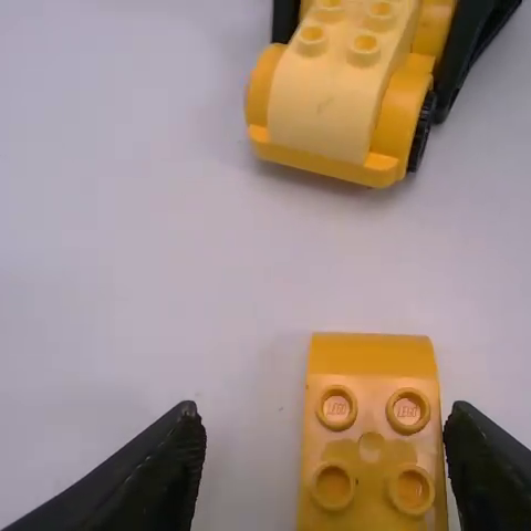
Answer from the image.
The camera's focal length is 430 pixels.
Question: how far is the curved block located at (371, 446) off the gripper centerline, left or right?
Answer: Right by 11 millimeters

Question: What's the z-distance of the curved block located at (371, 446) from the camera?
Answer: 94 millimeters

